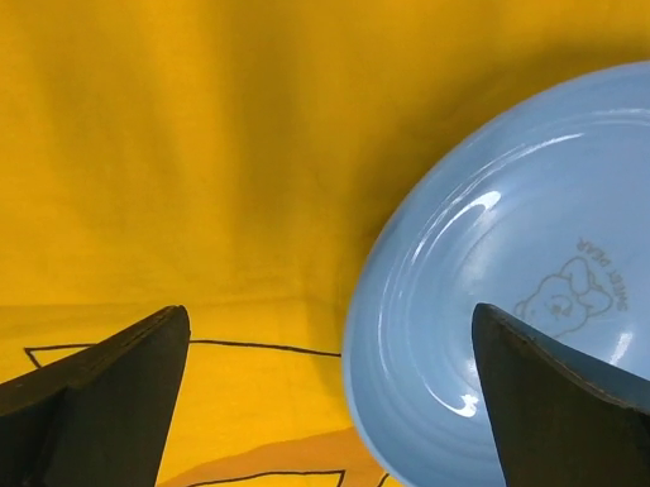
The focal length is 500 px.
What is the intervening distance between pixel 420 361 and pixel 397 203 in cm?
7.0

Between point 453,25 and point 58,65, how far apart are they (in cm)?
12.3

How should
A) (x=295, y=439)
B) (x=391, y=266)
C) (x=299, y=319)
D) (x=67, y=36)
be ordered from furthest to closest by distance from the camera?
(x=295, y=439) → (x=299, y=319) → (x=391, y=266) → (x=67, y=36)

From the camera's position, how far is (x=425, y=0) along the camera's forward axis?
15.4 cm

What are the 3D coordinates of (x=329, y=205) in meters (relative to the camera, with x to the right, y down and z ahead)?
(0.002, -0.014, 0.178)

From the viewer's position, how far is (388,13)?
0.155m

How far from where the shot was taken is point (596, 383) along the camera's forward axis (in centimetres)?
8.5

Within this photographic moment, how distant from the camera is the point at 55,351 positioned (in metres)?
0.191

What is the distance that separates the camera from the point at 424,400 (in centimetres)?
21.2

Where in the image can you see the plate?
(572, 280)

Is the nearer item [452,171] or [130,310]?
[452,171]

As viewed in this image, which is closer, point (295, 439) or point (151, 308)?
point (151, 308)

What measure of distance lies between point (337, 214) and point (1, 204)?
0.114m

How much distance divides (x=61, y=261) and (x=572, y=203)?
0.189 metres

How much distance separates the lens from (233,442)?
22.1cm

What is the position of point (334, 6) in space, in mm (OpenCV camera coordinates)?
(3, -72, 152)

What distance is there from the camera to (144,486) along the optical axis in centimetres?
11.4

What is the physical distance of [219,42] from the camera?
15.3 centimetres
